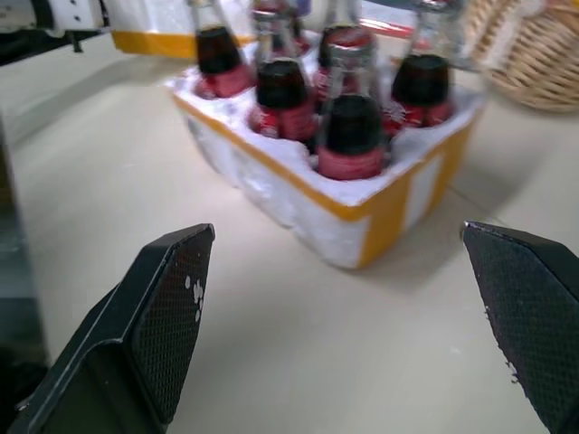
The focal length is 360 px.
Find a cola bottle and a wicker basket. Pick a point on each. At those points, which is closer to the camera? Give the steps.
Cola bottle: at (353, 145), depth: about 23.5 cm
Wicker basket: at (536, 72), depth: about 38.3 cm
Comparison: 23.5 < 38.3
Closer: cola bottle
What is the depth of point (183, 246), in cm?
7.6
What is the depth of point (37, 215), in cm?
39.9
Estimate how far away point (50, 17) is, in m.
0.46
